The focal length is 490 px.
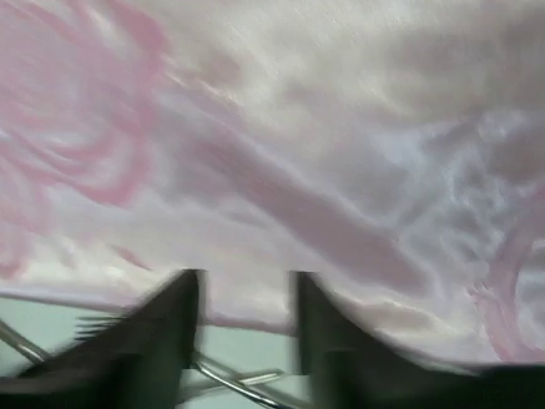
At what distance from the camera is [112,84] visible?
0.213 meters

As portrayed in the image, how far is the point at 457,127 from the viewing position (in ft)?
0.578

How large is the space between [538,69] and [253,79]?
99 millimetres

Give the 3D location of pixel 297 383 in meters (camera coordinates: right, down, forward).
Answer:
(0.014, 0.103, 0.278)

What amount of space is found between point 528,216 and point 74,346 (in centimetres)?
16.1

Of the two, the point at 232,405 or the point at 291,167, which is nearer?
the point at 291,167

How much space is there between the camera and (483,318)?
0.205m

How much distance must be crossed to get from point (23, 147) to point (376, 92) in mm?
182

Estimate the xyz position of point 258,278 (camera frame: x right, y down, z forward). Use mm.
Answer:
(-7, 36, 239)

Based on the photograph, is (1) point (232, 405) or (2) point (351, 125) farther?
(1) point (232, 405)

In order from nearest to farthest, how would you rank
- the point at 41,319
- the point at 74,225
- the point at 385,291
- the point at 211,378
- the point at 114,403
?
the point at 114,403, the point at 385,291, the point at 74,225, the point at 211,378, the point at 41,319

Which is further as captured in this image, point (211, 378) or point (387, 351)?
point (211, 378)

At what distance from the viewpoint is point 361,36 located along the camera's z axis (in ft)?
0.570

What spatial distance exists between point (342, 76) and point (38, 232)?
0.649 ft

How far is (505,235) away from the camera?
0.186 meters

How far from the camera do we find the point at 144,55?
0.663ft

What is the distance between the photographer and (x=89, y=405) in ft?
0.200

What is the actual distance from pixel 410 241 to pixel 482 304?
40 mm

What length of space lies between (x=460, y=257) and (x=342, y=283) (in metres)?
0.053

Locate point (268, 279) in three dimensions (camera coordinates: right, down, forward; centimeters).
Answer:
(-0.2, 3.7, 23.7)

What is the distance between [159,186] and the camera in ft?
0.767

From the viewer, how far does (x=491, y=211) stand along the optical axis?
184 mm

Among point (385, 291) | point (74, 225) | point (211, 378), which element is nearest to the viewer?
point (385, 291)
